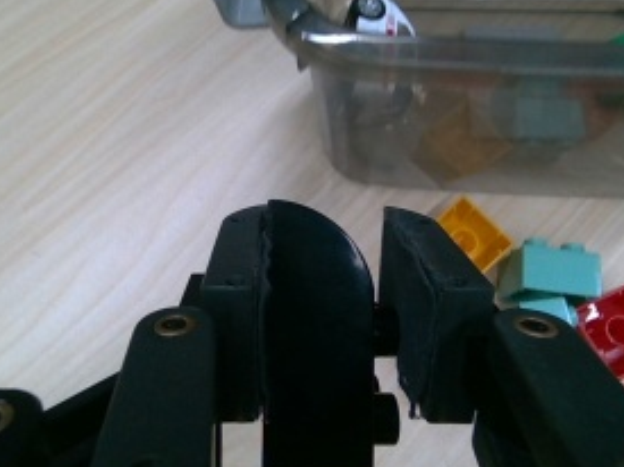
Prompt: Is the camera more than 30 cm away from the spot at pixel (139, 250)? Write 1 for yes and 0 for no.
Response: 0

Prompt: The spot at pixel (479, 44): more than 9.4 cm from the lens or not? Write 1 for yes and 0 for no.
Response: 1

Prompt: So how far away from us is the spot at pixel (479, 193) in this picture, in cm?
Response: The spot at pixel (479, 193) sits about 25.5 cm away.

